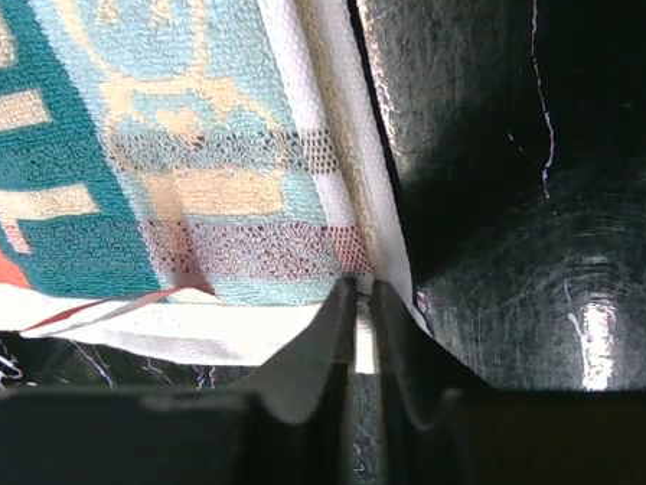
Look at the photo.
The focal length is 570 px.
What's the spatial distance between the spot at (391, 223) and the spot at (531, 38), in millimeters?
53 mm

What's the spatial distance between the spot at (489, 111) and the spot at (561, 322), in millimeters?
57 mm

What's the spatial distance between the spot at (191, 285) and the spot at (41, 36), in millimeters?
76 mm

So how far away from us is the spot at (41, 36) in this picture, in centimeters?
14 cm

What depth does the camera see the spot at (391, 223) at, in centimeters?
14 cm

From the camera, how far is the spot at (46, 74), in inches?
6 in

